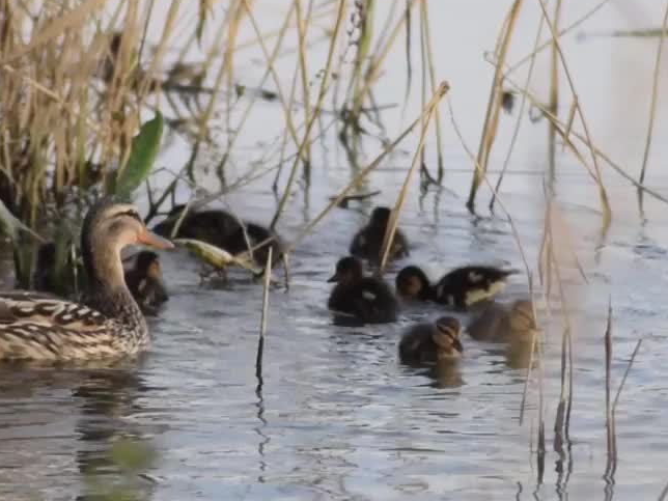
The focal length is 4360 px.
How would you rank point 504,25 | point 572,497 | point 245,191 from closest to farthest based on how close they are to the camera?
point 572,497 < point 504,25 < point 245,191

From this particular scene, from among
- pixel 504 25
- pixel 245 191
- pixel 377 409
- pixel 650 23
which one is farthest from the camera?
pixel 245 191

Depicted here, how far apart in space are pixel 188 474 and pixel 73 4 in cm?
605

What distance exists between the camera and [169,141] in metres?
21.3

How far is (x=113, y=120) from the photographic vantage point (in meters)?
17.6

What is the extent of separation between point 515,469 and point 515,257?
22.1 ft

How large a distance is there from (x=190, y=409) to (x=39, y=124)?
4785 mm

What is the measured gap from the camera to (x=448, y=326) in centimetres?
1380

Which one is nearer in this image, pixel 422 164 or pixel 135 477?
pixel 135 477

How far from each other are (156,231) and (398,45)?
780 centimetres

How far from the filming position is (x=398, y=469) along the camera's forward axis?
10.7 m

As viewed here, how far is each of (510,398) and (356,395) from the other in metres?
0.45

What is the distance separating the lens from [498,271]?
52.5ft

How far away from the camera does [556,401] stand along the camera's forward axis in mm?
12315

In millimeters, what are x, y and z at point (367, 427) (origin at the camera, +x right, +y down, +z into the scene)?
(90, 475, 11685)

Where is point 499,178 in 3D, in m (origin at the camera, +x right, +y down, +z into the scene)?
(0.67, -0.29, 17.74)

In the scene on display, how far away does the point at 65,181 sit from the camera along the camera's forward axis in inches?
696

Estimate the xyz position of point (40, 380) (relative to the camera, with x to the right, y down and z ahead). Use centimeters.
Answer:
(-91, 40, 1350)

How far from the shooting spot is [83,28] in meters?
16.6

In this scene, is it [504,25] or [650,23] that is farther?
[504,25]

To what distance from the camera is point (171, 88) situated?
23.6 metres

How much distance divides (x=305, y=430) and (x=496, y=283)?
4.40m

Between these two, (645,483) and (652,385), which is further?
(652,385)
